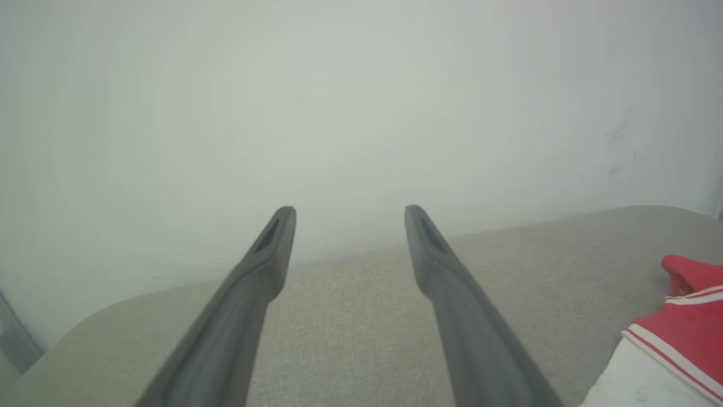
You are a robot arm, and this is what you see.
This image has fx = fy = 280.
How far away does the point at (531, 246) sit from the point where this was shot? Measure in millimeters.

Approx. 433 millimeters

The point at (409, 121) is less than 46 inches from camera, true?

Yep

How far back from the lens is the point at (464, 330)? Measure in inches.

Approx. 2.4 inches

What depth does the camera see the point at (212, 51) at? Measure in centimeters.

Approx. 48.0 centimeters

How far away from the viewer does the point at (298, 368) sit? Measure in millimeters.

Approx. 269 millimeters

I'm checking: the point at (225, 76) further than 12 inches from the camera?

Yep

